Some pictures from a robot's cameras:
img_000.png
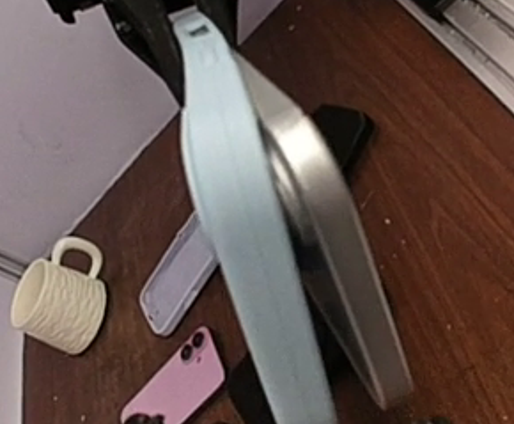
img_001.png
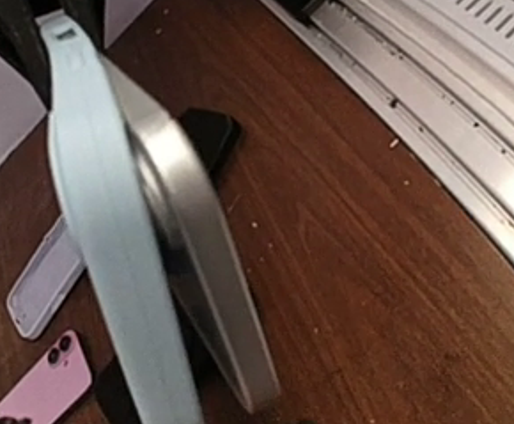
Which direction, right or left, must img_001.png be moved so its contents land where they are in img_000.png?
right
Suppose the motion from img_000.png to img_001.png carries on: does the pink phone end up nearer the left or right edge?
left
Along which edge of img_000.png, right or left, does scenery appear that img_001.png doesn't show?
left
